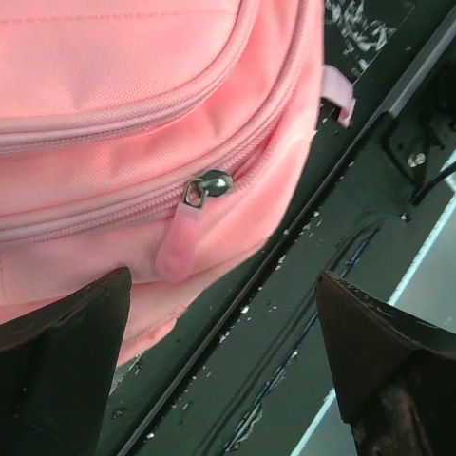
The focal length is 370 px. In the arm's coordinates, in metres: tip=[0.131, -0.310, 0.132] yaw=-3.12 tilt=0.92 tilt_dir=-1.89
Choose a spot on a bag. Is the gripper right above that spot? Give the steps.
Bag: at (102, 137)
Going straight down, the gripper lands at: (212, 276)
Offset right in the image ≈ -0.048 m
Offset up in the image ≈ 0.051 m
Image right, in the arm's axes = (cos(yaw), sin(yaw)) = (cos(-3.12), sin(-3.12)) = (-1.000, -0.022)
Image up, in the arm's axes = (-sin(yaw), cos(yaw)) = (0.022, -1.000)
Move = offset right × image right + offset up × image up = -0.048 × (-1.000, -0.022) + 0.051 × (0.022, -1.000) = (0.049, -0.050) m
Goal = tip + move = (0.131, -0.310) + (0.049, -0.050) = (0.180, -0.360) m
Distance to move = √(0.049² + (-0.050)²) = 0.070 m
Lined up (within 0.02 m)? 0.070 ≥ 0.02, so no
